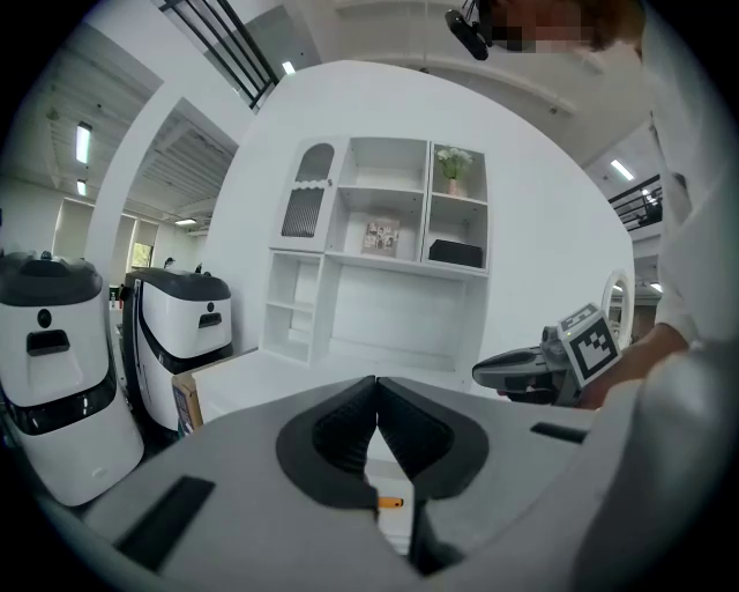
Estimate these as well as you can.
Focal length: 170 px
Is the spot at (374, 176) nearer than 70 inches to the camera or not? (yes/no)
Yes.
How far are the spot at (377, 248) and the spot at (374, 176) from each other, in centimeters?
49.1 centimeters.
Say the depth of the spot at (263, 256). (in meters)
1.009 meters.
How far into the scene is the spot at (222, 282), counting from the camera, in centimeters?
85.2 centimeters.
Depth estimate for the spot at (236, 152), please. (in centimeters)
118.2 centimeters.
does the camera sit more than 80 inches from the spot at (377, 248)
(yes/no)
No.
